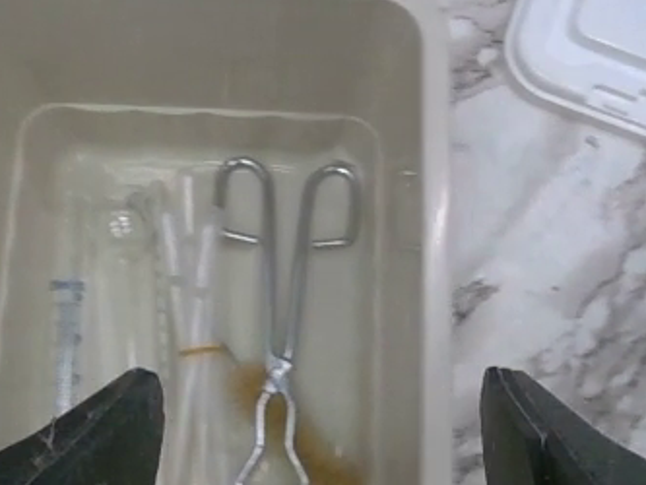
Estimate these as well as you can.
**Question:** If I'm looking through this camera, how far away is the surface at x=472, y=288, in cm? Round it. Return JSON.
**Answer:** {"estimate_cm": 45}

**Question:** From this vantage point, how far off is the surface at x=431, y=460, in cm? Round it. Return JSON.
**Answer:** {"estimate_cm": 29}

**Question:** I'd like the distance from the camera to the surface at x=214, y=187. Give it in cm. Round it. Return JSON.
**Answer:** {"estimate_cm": 46}

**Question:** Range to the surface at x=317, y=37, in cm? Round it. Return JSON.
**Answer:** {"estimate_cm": 36}

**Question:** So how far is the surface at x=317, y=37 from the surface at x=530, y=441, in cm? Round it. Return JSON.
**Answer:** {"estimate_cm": 28}

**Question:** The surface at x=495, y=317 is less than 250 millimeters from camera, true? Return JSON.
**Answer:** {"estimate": false}

